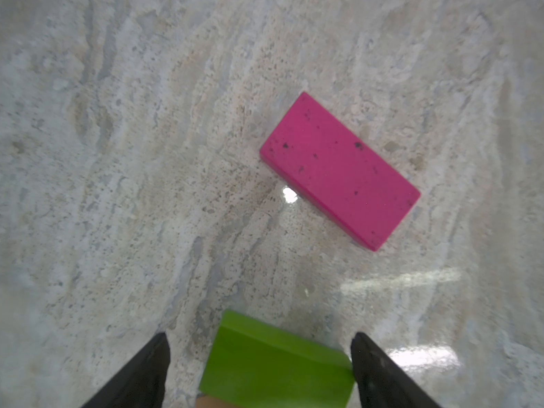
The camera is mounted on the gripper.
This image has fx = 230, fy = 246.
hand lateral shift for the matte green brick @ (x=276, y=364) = 0.6 cm right
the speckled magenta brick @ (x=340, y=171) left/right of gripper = right
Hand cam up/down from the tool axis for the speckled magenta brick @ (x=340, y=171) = up
